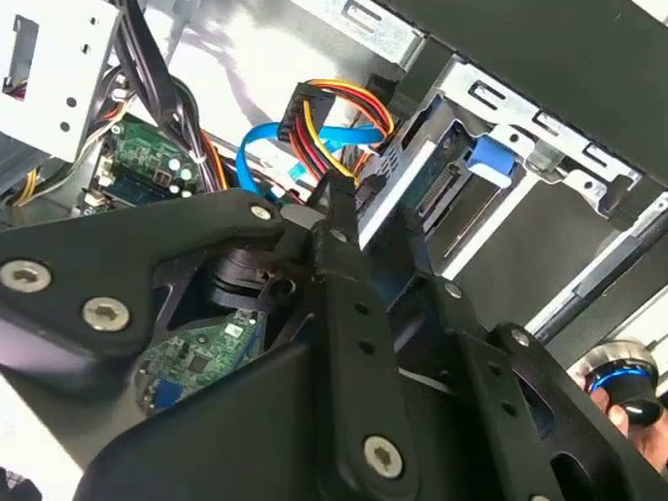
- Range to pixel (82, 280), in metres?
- Approx. 0.070 m.
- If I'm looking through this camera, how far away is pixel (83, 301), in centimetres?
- Approx. 6.7 cm.
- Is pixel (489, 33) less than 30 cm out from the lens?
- Yes.
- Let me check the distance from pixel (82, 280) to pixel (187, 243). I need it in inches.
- Approx. 0.9 in.
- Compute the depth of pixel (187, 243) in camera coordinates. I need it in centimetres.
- Approx. 8.8 cm.
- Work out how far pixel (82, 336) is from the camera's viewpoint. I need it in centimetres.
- Approx. 6.2 cm.
